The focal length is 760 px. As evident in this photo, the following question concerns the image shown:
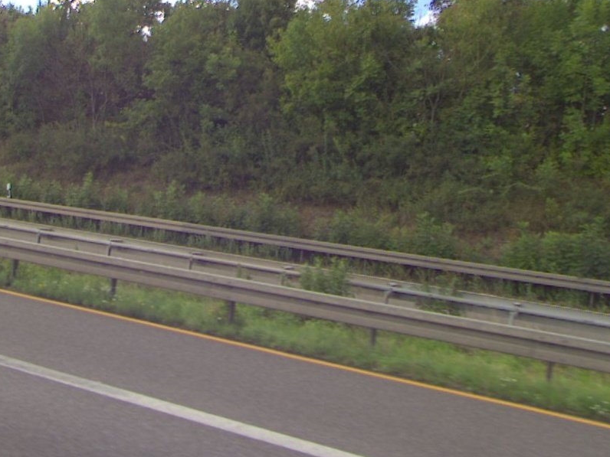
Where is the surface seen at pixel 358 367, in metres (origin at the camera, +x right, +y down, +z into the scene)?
(0.59, 1.59, 9.38)

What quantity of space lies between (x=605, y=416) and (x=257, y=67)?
23488mm

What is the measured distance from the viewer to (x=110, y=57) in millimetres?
33317

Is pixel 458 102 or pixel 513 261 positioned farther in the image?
pixel 458 102

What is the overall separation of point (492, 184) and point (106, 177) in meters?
14.3

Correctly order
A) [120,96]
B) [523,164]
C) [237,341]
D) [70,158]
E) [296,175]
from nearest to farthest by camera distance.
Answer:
1. [237,341]
2. [523,164]
3. [296,175]
4. [70,158]
5. [120,96]

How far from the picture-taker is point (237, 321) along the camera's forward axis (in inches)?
421

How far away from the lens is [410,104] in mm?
27328

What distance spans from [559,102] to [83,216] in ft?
55.4

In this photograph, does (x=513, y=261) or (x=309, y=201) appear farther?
(x=309, y=201)

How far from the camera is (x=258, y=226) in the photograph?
81.2 feet

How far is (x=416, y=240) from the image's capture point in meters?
23.6

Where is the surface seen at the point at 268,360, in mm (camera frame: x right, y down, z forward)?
(-434, 1457, 8752)

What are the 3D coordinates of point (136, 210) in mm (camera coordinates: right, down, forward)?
(-6083, -597, 26872)

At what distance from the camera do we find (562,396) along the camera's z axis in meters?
9.01

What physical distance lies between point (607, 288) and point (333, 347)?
1376cm

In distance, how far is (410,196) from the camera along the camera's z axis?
26.0m

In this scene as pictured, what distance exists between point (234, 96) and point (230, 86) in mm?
699

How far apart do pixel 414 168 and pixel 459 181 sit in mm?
1767

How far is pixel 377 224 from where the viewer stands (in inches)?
943

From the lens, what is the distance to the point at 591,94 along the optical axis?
25935 millimetres

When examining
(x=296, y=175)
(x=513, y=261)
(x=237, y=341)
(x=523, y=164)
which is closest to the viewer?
(x=237, y=341)

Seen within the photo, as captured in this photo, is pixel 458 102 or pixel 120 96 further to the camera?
pixel 120 96
